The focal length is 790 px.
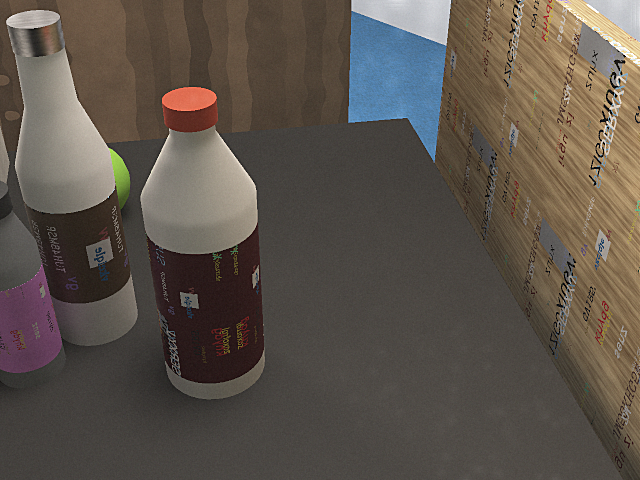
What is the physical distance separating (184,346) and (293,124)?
0.757 m

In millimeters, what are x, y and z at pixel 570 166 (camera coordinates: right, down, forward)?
(187, -55, 590)

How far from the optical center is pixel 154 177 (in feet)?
1.493

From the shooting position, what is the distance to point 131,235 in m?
0.682

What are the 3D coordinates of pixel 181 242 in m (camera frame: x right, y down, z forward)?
(-0.080, 0.001, 0.454)

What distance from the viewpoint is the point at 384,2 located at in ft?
11.945

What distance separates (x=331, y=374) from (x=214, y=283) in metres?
0.124

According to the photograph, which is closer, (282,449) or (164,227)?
(164,227)

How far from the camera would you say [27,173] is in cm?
49.2

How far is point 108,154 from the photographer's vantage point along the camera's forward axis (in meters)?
0.515

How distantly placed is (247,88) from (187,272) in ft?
2.446

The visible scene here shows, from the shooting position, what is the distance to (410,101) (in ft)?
9.918

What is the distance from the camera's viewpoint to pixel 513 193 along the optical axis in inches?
27.57

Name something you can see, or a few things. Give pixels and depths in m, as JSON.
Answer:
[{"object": "bottle", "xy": [204, 253], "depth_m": 0.459}]

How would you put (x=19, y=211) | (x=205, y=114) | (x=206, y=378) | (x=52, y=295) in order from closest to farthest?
(x=205, y=114) → (x=206, y=378) → (x=52, y=295) → (x=19, y=211)

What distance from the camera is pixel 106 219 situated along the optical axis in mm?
524

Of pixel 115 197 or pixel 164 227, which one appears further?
pixel 115 197

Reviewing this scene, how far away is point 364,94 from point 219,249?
105.61 inches
